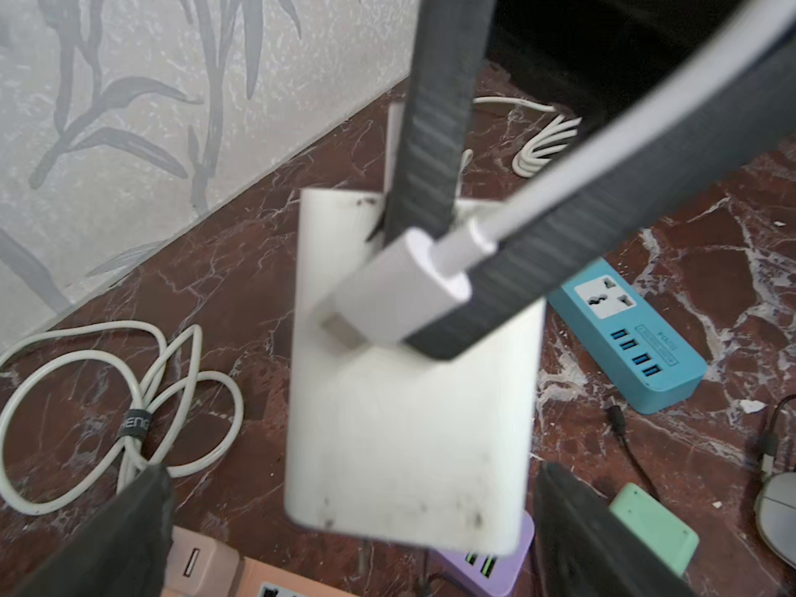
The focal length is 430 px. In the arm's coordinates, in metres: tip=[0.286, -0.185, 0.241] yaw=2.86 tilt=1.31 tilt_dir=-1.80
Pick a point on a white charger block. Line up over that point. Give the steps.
White charger block: pixel (406, 425)
Where the gripper would land: (352, 484)
Error right in the image ≈ 0.015 m
Error up in the image ≈ -0.001 m
Image right, in the arm's axes = (cos(yaw), sin(yaw)) = (cos(2.86), sin(2.86)) = (-0.961, 0.278)
Image up, in the arm's axes = (-sin(yaw), cos(yaw)) = (-0.278, -0.961)
Move = error right × image right + error up × image up = 0.015 × (-0.961, 0.278) + (-0.001) × (-0.278, -0.961) = (-0.014, 0.005) m
Target = tip + move = (0.286, -0.185) + (-0.014, 0.005) = (0.272, -0.180) m
Distance to move = √((-0.014)² + 0.005²) = 0.015 m
Lined up before the move (within 0.02 m)? 0.015 < 0.02, so yes
